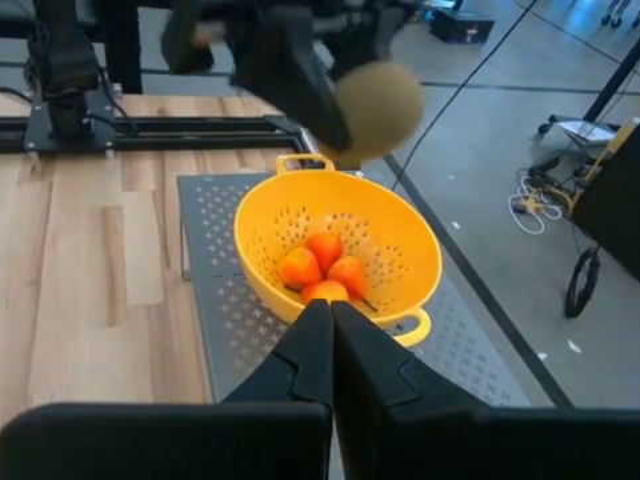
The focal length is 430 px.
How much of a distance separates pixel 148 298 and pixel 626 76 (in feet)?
11.328

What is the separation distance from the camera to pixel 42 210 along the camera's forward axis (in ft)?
1.832

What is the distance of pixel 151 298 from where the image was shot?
503 mm

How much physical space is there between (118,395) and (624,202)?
242.0 cm

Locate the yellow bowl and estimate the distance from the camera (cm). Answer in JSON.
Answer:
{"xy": [398, 234], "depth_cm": 36.3}

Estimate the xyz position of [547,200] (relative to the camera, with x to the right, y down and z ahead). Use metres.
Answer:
(1.268, -0.220, 2.492)

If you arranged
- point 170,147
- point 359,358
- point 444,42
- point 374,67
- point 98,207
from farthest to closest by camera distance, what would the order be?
point 444,42 → point 170,147 → point 98,207 → point 374,67 → point 359,358

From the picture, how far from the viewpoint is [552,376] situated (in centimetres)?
163.3

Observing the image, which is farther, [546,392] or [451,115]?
[451,115]

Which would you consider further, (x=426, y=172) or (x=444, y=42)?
(x=444, y=42)

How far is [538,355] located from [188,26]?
181.5 centimetres

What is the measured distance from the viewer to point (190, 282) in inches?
20.94

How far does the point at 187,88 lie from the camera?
8.397 feet

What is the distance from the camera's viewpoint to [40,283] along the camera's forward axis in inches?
18.94

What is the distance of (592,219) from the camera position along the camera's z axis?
2.308 meters

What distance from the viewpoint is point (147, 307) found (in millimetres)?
493

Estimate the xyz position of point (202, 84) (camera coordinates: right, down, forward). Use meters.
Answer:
(-0.728, -0.956, 2.622)

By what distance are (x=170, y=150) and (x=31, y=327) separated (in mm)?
368
